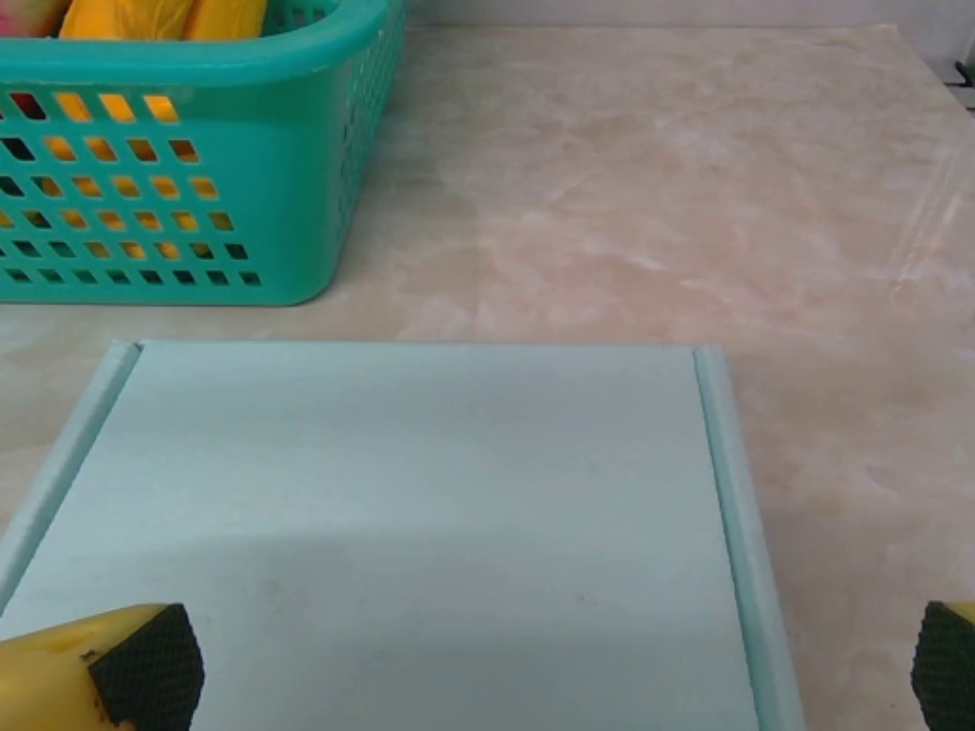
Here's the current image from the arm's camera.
| jaw alignment to the basket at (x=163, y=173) | 0.105 m left, 0.031 m up |
| the basket ahead of fingertips along the gripper's axis | 0.131 m |
| the box at (x=470, y=570) forward offset from the jaw tips along the approach axis | 0.044 m |
| side offset from the fingertips to the box at (x=470, y=570) | 0.017 m left |
